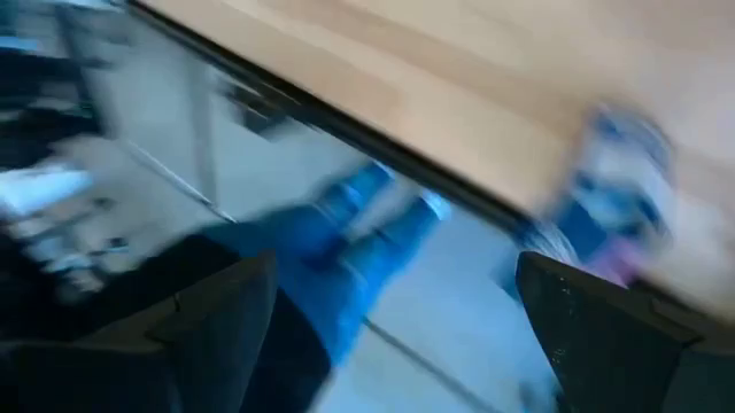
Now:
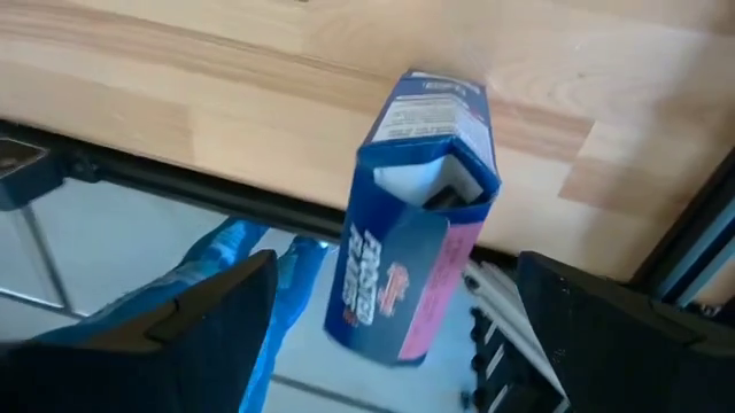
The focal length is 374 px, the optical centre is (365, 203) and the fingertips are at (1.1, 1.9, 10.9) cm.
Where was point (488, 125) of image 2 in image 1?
[670, 179]
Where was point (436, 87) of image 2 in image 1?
[625, 130]
